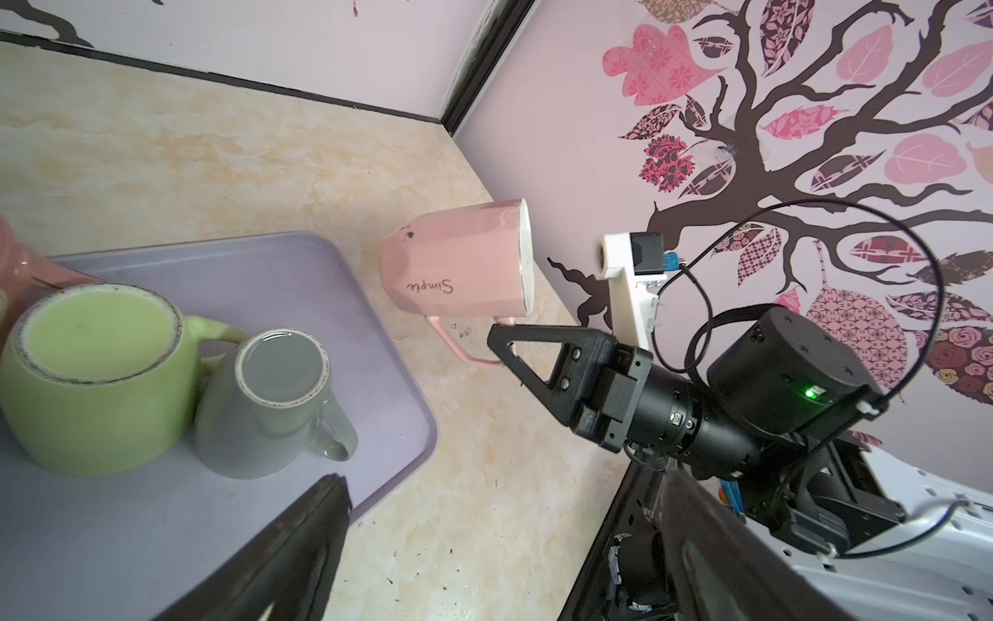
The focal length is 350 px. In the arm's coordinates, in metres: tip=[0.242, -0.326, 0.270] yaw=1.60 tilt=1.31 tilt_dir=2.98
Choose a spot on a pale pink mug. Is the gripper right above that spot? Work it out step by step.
Pale pink mug: pixel (456, 266)
Where the gripper would land: (285, 595)
Offset right in the image ≈ 0.005 m
Offset up in the image ≈ 0.148 m
Image right, in the arm's axes = (cos(yaw), sin(yaw)) = (cos(1.60), sin(1.60)) = (-0.029, 1.000)
Image up, in the arm's axes = (-sin(yaw), cos(yaw)) = (-1.000, -0.029)
Move = offset right × image right + offset up × image up = 0.005 × (-0.029, 1.000) + 0.148 × (-1.000, -0.029) = (-0.148, 0.001) m
Goal = tip + move = (0.242, -0.326) + (-0.148, 0.001) = (0.094, -0.325) m
Length of the move = √((-0.148)² + 0.001²) = 0.148 m
Lined up (within 0.02 m)? 0.148 ≥ 0.02, so no
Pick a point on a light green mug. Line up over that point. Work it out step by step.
Light green mug: pixel (101, 367)
Where the gripper would land: (285, 595)
Offset right in the image ≈ -0.133 m
Offset up in the image ≈ 0.065 m
Image right, in the arm's axes = (cos(yaw), sin(yaw)) = (cos(1.60), sin(1.60)) = (-0.029, 1.000)
Image up, in the arm's axes = (-sin(yaw), cos(yaw)) = (-1.000, -0.029)
Move = offset right × image right + offset up × image up = -0.133 × (-0.029, 1.000) + 0.065 × (-1.000, -0.029) = (-0.061, -0.135) m
Goal = tip + move = (0.242, -0.326) + (-0.061, -0.135) = (0.181, -0.461) m
Length of the move = √((-0.061)² + (-0.135)²) = 0.148 m
Already lined up (within 0.02 m)? 0.148 ≥ 0.02, so no
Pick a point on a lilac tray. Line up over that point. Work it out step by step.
Lilac tray: pixel (108, 544)
Where the gripper would land: (285, 595)
Offset right in the image ≈ -0.105 m
Offset up in the image ≈ 0.016 m
Image right, in the arm's axes = (cos(yaw), sin(yaw)) = (cos(1.60), sin(1.60)) = (-0.029, 1.000)
Image up, in the arm's axes = (-sin(yaw), cos(yaw)) = (-1.000, -0.029)
Move = offset right × image right + offset up × image up = -0.105 × (-0.029, 1.000) + 0.016 × (-1.000, -0.029) = (-0.013, -0.105) m
Goal = tip + move = (0.242, -0.326) + (-0.013, -0.105) = (0.229, -0.431) m
Length of the move = √((-0.013)² + (-0.105)²) = 0.106 m
Already lined up (within 0.02 m)? 0.106 ≥ 0.02, so no
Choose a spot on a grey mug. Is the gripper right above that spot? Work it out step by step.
Grey mug: pixel (267, 402)
Where the gripper would land: (285, 595)
Offset right in the image ≈ -0.062 m
Offset up in the image ≈ 0.071 m
Image right, in the arm's axes = (cos(yaw), sin(yaw)) = (cos(1.60), sin(1.60)) = (-0.029, 1.000)
Image up, in the arm's axes = (-sin(yaw), cos(yaw)) = (-1.000, -0.029)
Move = offset right × image right + offset up × image up = -0.062 × (-0.029, 1.000) + 0.071 × (-1.000, -0.029) = (-0.069, -0.064) m
Goal = tip + move = (0.242, -0.326) + (-0.069, -0.064) = (0.173, -0.390) m
Length of the move = √((-0.069)² + (-0.064)²) = 0.094 m
Lined up (within 0.02 m)? 0.094 ≥ 0.02, so no
